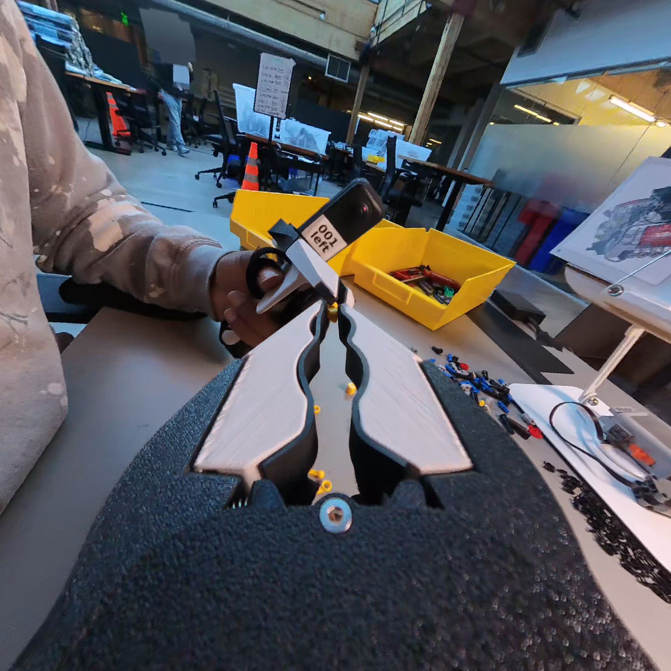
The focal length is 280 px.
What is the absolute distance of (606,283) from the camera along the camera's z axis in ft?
0.99

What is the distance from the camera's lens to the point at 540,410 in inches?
14.12

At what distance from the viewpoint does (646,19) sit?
297.8 centimetres

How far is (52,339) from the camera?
225 mm

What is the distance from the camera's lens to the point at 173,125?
14.822 feet

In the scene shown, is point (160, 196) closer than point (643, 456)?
No

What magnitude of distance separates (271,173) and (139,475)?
297.7 cm

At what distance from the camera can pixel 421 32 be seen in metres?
4.91

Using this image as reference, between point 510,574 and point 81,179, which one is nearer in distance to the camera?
point 510,574

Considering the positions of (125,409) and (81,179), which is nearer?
(125,409)

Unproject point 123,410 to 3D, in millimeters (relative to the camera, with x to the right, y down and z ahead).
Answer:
(-172, 61, 229)

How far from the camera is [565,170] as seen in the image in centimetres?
399.6

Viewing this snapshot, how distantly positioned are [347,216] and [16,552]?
31.9cm

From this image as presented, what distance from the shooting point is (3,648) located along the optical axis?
0.12 metres

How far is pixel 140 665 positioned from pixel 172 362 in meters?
0.28

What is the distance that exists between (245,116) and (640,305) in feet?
9.57

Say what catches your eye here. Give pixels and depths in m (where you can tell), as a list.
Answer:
- motor (619,433): 0.315 m
- lone yellow pin (350,388)

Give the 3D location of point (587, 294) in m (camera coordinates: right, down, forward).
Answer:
(0.282, -0.046, 0.315)
